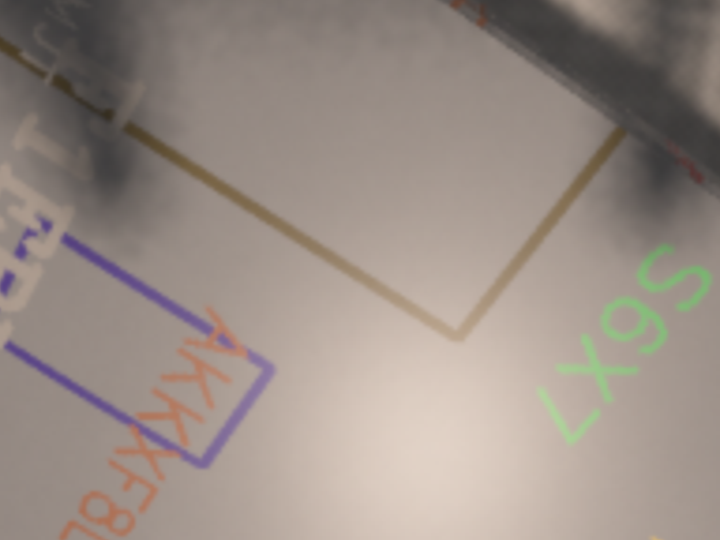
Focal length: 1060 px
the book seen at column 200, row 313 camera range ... 5.3 inches
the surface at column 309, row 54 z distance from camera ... 4.8 inches
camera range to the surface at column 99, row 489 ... 5.9 inches
